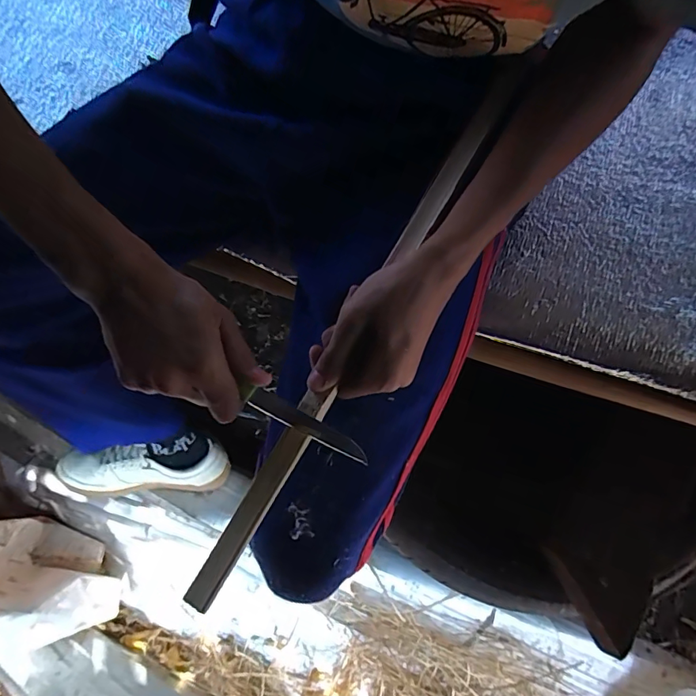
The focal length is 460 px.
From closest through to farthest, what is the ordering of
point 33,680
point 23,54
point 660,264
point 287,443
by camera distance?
point 287,443 → point 660,264 → point 23,54 → point 33,680

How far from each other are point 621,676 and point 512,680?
0.569 feet

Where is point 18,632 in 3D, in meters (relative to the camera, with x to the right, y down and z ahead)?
(-0.487, 0.420, 0.677)

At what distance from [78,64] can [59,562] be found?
798 mm

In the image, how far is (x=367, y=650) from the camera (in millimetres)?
798

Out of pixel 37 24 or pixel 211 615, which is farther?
pixel 211 615

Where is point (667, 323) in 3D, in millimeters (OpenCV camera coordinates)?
(312, -24, 449)

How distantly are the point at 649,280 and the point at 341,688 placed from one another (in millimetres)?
779

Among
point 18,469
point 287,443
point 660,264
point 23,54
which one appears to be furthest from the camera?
point 18,469

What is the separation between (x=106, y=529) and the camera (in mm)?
861

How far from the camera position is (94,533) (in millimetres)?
867

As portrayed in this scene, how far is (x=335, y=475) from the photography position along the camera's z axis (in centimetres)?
34.3

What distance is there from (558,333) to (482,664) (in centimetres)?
63.6

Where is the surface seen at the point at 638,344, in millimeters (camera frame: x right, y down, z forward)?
(282, -4, 446)

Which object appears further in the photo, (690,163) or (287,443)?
(690,163)

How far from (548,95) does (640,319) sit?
0.241 m

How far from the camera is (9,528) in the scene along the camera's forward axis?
76.4 centimetres

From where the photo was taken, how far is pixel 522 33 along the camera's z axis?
27.6 centimetres

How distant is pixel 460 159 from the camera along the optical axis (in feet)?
1.152

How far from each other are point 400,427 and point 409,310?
0.103 m

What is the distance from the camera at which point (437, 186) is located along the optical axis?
350mm

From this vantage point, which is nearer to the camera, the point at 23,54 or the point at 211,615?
the point at 23,54

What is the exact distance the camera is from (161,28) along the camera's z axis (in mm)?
623
